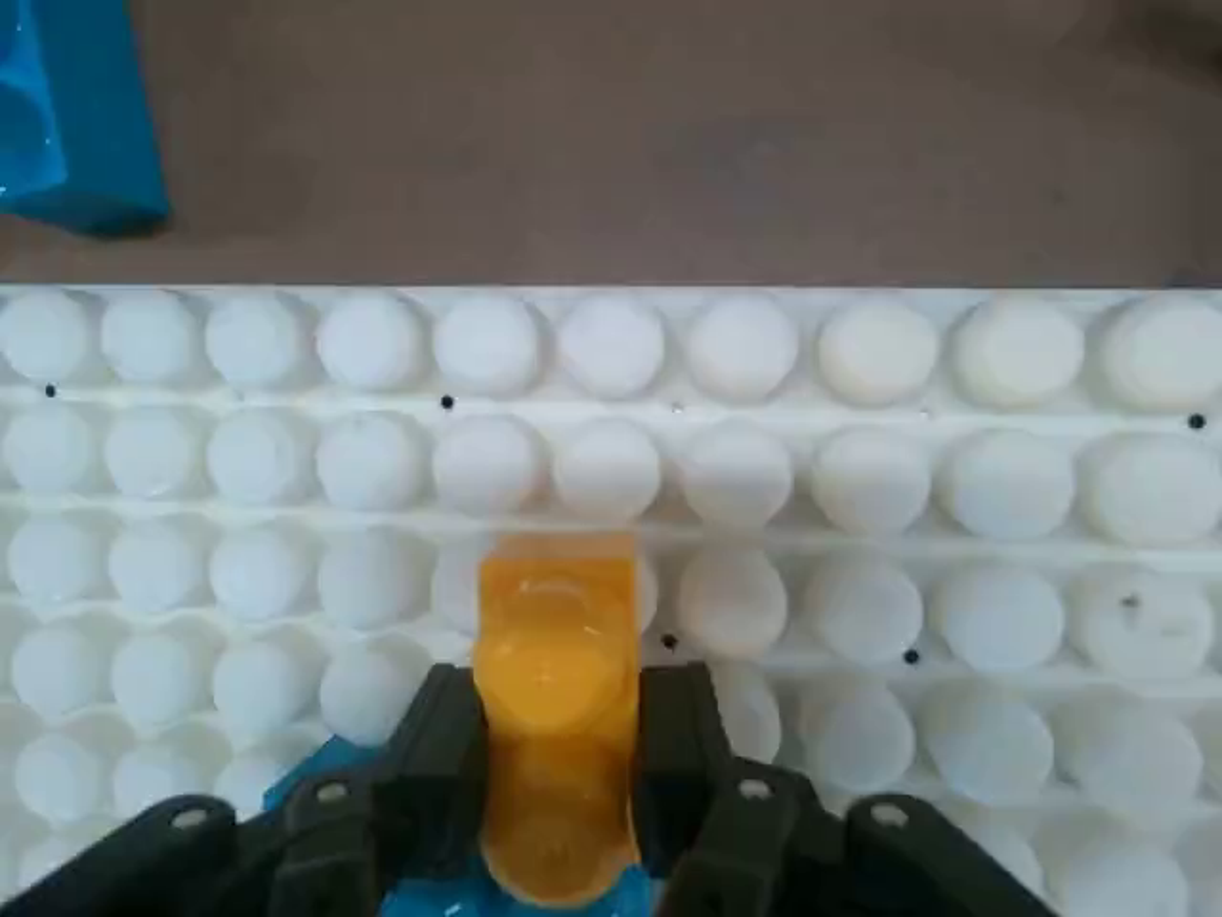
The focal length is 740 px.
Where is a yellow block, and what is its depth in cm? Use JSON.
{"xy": [554, 736], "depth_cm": 12.0}
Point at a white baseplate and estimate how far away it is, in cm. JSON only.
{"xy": [917, 478], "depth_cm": 17.2}
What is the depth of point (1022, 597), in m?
0.170
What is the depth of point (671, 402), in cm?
18.6
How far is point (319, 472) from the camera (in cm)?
19.3
